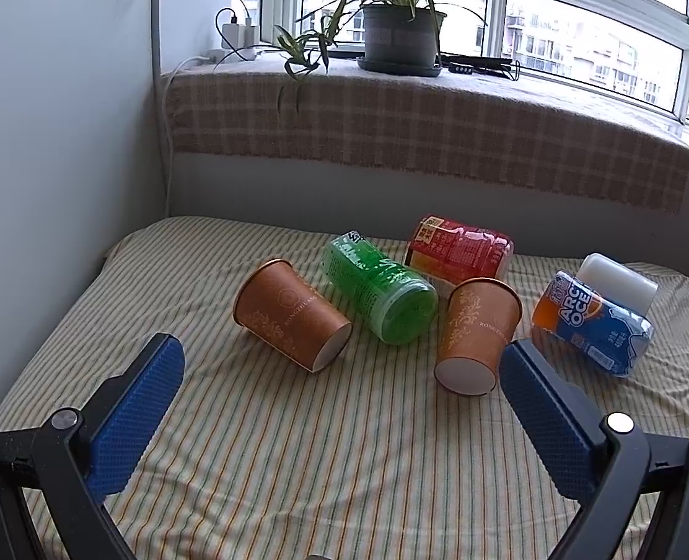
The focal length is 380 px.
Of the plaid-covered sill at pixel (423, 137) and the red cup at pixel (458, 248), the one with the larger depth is the plaid-covered sill.
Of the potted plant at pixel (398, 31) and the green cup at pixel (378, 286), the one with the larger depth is the potted plant.
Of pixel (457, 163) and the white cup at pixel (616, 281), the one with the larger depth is pixel (457, 163).
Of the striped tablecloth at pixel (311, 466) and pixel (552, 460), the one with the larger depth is the striped tablecloth at pixel (311, 466).
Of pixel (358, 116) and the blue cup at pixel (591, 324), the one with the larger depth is pixel (358, 116).
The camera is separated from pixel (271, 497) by 223 mm.
